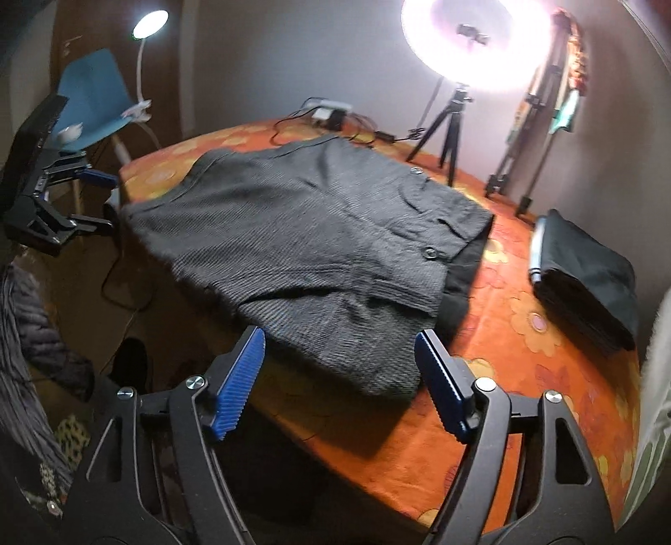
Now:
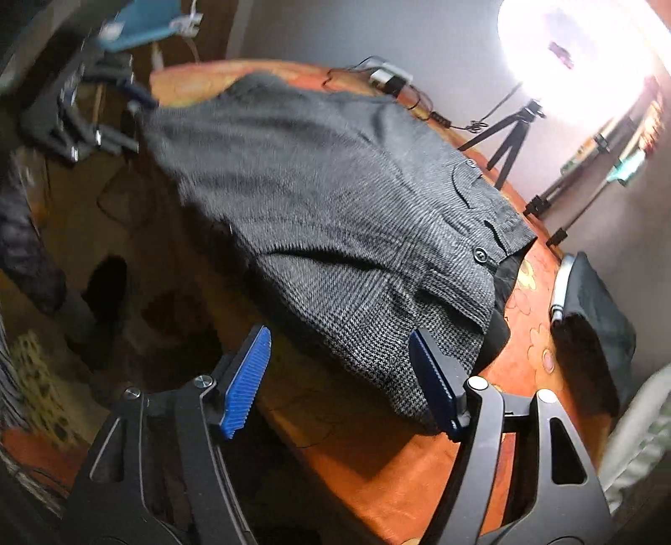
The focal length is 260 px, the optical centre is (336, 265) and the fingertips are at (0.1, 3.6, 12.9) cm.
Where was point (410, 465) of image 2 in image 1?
[406, 443]
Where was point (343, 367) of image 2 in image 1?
[314, 367]
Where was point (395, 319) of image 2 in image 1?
[352, 325]
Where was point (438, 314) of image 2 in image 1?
[388, 312]
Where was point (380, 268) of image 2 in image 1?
[335, 290]
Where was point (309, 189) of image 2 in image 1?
[271, 244]
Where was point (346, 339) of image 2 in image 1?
[312, 347]
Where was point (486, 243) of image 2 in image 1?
[437, 239]
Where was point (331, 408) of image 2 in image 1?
[321, 405]
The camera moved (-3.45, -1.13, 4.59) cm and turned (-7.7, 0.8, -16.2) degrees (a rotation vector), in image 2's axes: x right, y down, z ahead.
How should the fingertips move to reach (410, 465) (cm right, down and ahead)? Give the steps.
In image 1: (406, 443)
Lens distortion: too large to triangulate
Estimated depth ~ 12.4 cm
Right of the camera ~ 4.8 cm
Down from the camera ~ 12.9 cm
From the fingertips = (right, down, depth) - fingertips = (4.8, 12.9, 12.4) - (0.1, 3.6, 12.9) = (4.7, 9.3, -0.5) cm
Between the fingers? no
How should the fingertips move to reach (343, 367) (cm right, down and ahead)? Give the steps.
In image 1: (314, 367)
Lens distortion: too large to triangulate
Estimated depth ~ 12.6 cm
Right of the camera ~ 0.4 cm
Down from the camera ~ 5.2 cm
From the fingertips = (right, down, depth) - fingertips = (0.4, 5.2, 12.6) - (0.1, 3.6, 12.9) = (0.3, 1.6, -0.3) cm
Between the fingers? maybe
